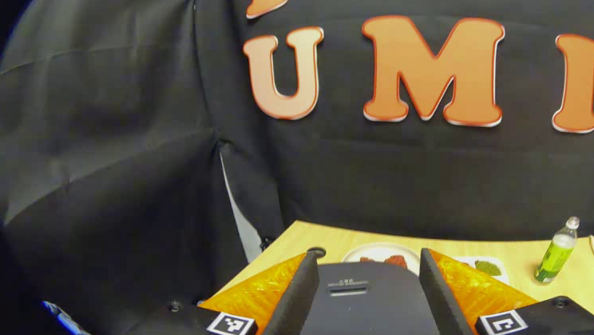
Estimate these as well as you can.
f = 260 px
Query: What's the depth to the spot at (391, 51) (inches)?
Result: 21.7 in
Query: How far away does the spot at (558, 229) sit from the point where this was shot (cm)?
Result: 44.9 cm
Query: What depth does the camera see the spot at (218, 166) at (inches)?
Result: 42.9 in
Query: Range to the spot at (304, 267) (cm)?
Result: 13.8 cm
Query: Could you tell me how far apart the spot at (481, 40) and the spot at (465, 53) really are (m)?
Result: 0.061 m
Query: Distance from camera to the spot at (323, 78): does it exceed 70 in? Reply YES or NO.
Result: NO
